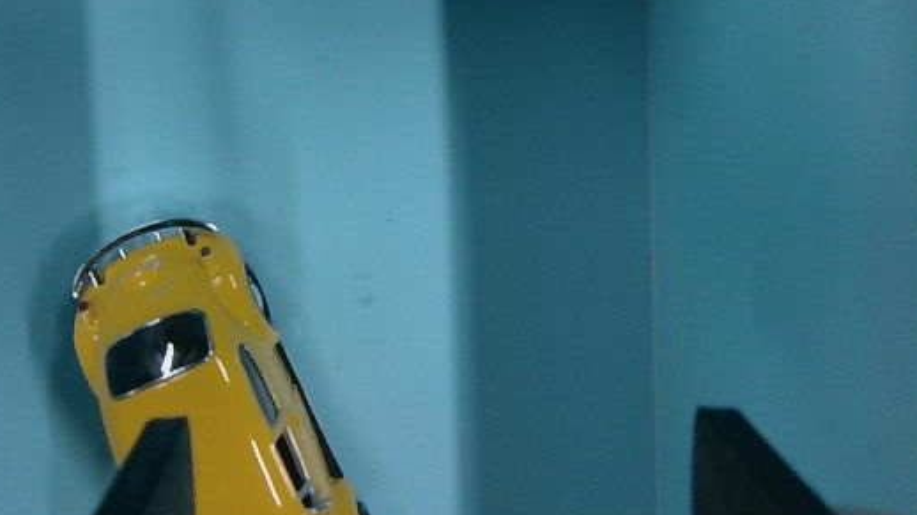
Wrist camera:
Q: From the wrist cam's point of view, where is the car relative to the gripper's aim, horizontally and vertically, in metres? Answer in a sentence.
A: The sideways and vertical offset from the gripper's axis to the car is 0.06 m left and 0.01 m up.
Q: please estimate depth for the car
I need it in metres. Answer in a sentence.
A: The distance between the camera and the car comes out to 0.20 m.
